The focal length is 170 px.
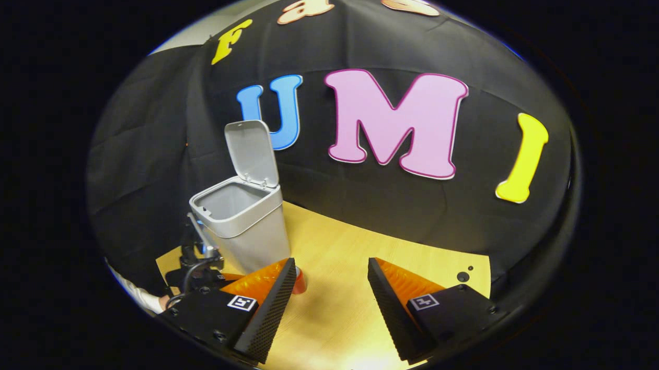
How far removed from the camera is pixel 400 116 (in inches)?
13.18

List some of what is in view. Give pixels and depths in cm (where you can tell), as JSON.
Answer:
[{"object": "red can", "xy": [299, 282]}, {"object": "white sleeve", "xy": [138, 296]}, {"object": "desktop", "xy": [350, 290], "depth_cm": 38.5}, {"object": "bin", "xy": [246, 227], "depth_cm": 31.3}]

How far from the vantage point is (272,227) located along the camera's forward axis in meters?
0.397

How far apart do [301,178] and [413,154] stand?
1.318ft

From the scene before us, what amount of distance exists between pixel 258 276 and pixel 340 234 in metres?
0.534

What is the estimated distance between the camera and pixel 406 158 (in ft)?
1.253

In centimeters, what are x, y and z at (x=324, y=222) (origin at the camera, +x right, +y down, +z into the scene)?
(-2.0, 17.7, 67.8)

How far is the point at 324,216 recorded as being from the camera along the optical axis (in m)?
0.710

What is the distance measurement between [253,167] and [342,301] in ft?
1.608

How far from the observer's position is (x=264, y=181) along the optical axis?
43.7cm

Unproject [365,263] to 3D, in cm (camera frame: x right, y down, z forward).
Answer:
(11.7, 28.7, 47.8)

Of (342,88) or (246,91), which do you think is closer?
(342,88)

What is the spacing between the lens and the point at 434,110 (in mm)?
287

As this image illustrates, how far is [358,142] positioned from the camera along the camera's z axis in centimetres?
42.7

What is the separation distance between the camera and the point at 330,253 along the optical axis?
523 millimetres

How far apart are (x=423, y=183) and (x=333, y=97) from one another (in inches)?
13.89

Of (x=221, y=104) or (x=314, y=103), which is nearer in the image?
(x=314, y=103)

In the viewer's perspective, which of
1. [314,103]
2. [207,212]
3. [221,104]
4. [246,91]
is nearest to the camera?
[207,212]
